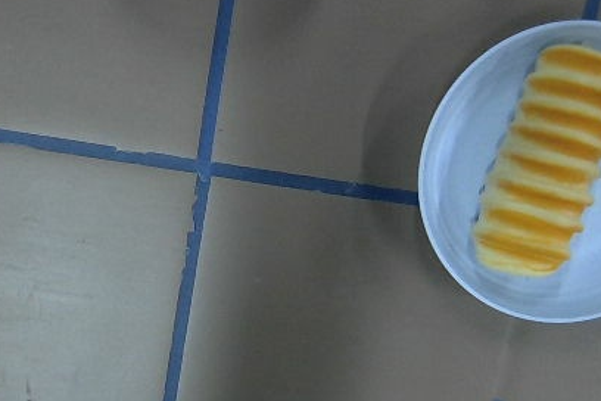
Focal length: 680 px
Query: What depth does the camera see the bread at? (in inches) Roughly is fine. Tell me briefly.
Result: 17 inches or so.
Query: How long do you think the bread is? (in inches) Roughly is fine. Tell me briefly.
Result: Best guess, 6 inches.
